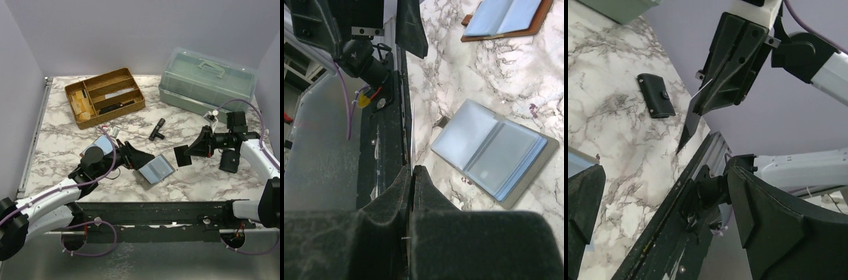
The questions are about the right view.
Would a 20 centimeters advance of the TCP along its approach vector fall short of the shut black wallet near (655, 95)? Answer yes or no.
yes

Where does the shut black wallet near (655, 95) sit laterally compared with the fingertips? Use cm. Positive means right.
-4.0

